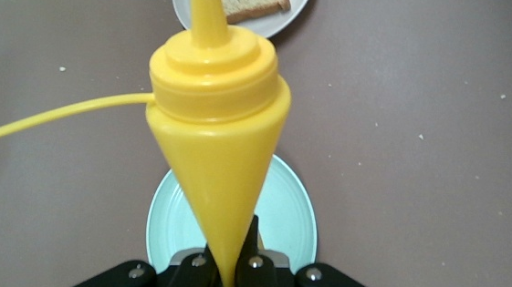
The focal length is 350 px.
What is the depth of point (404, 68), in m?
0.387
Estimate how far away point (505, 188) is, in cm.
33.2
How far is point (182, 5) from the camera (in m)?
0.473
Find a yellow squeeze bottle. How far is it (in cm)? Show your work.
Position in the image: (217, 113)
Opposite edges: (146, 113), (274, 146)
Span in pixels = √((274 - 146)² + (146 - 113)²) = 132 px
True span ≈ 4.0 cm
Distance from the camera = focal length × true span / span in pixels = 350 × 4.0 / 132 = 10.6 cm
